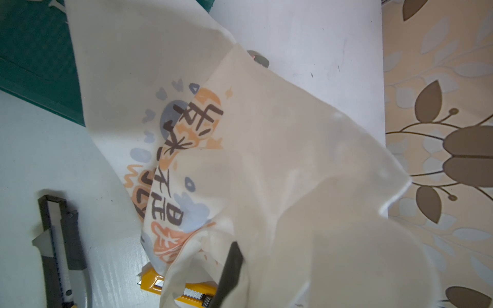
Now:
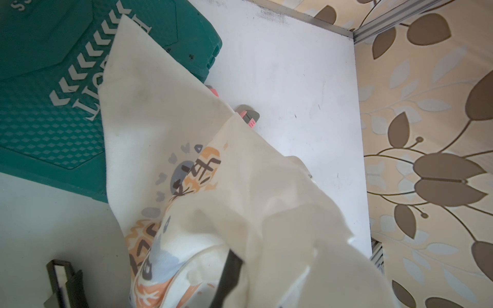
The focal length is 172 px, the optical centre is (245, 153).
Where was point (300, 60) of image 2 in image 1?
[319, 12]
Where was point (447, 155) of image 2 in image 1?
[487, 128]
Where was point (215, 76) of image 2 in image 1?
[222, 15]
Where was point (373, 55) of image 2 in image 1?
[403, 16]
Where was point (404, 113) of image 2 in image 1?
[436, 82]
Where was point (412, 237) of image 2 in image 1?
[436, 222]
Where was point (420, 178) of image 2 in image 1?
[450, 155]
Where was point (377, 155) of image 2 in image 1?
[400, 132]
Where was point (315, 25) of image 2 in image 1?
out of view
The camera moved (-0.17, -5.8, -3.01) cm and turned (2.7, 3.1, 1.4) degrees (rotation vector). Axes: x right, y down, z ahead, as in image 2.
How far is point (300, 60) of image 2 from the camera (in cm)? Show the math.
Match in image 1: (319, 12)
Lens distortion: small, but non-square pixels can throw off triangulation
Estimated depth ≈ 41.4 cm
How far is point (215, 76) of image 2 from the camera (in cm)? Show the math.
Match in image 1: (222, 15)
Lens distortion: small, but non-square pixels can throw off triangulation
Estimated depth ≈ 29.4 cm
